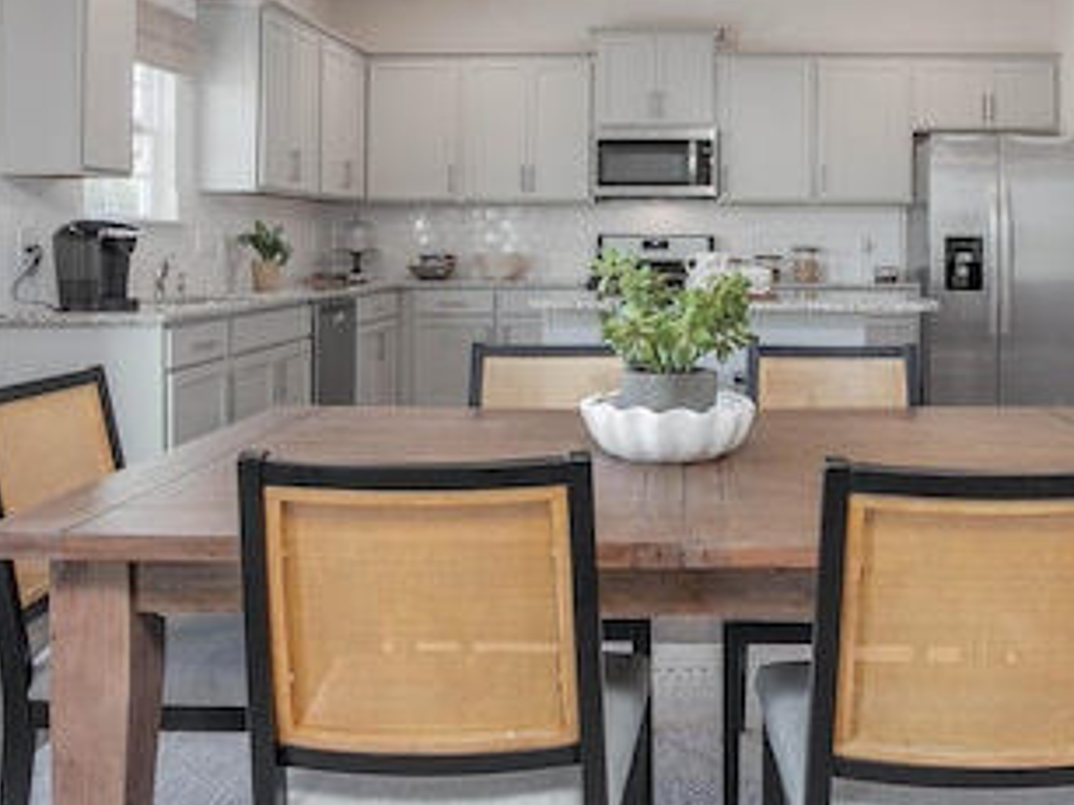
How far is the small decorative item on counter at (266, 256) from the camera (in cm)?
602.7
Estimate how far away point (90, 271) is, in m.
4.176
